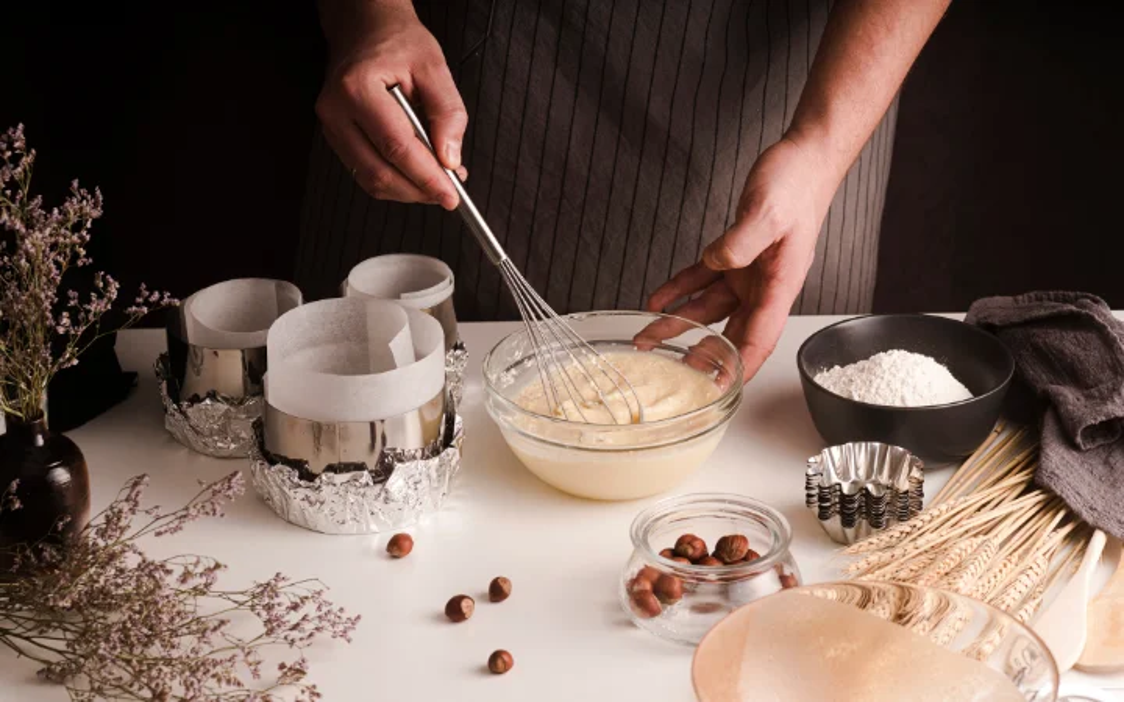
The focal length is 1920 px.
The glass mixing bowl at x=615, y=443 — how wide is it in reality?
1. 0.3 feet
2. 0.5 feet
3. 1.8 feet
4. 1.0 feet
-> 2
I'm curious how long the foil-wrapped ring mold at x=361, y=481 is.
1. 0.3 feet
2. 0.4 feet
-> 2
Measured side to side, is the bundle of wheat ears at x=984, y=534 larger than 1 foot?
1. No
2. Yes
-> 1
Check the length of the black ceramic bowl at x=909, y=421.
1. 1.1 feet
2. 1.8 feet
3. 0.7 feet
4. 0.5 feet
-> 4
What distance is the black ceramic bowl at x=909, y=421 from the camera at?
1. 1.9 feet
2. 4.1 feet
-> 2
So how far away from us is the foil-wrapped ring mold at x=361, y=481 in this picture?
1. 7.1 feet
2. 4.0 feet
-> 2
what depth is the bundle of wheat ears at x=984, y=534 at
1. 3.9 feet
2. 2.1 feet
3. 7.4 feet
4. 14.0 feet
-> 1
